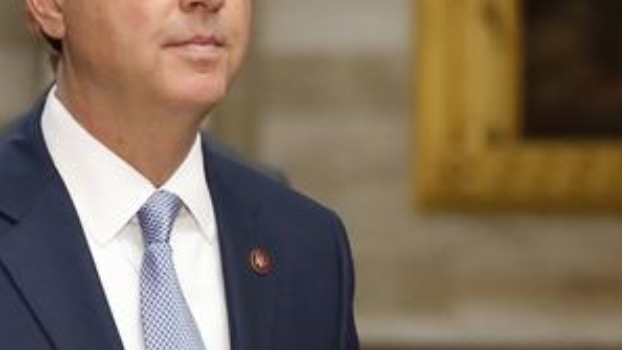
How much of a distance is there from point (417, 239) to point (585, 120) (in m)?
0.91

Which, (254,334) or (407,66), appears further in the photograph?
(407,66)

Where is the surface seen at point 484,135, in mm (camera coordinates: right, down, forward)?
(761, -174, 21097)

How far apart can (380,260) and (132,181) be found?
14.8 meters

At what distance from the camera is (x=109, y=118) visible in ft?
21.7

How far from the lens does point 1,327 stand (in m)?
6.42

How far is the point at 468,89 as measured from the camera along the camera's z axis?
21.1 metres

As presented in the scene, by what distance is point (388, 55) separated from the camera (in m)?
21.4

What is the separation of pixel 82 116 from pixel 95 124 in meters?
0.03

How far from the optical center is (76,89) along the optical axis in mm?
6652

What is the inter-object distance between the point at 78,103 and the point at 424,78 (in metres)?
14.5

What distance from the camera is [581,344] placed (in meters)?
21.2

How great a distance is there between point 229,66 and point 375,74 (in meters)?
14.9

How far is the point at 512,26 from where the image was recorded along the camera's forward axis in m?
21.2

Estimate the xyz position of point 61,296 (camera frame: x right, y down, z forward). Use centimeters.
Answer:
(-33, 16, 645)

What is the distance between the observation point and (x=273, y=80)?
21.5m

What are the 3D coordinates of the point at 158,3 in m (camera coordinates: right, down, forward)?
(-0.20, -0.23, 6.36)

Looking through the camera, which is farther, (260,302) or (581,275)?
(581,275)

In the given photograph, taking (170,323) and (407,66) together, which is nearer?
(170,323)

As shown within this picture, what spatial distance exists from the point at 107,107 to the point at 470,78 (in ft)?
47.8

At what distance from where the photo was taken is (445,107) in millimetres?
21101
